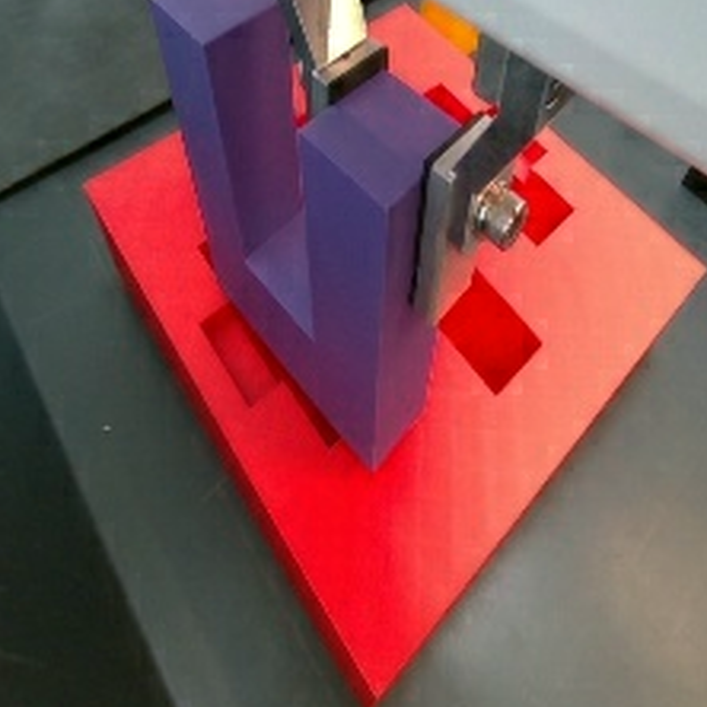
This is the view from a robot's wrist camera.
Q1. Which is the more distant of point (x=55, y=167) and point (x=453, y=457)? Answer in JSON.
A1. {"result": "point (x=55, y=167)"}

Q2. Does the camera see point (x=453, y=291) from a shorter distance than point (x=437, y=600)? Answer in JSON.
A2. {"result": true}

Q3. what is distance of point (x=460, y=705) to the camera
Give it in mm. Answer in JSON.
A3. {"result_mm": 211}

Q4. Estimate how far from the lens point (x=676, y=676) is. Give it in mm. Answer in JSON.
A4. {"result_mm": 219}

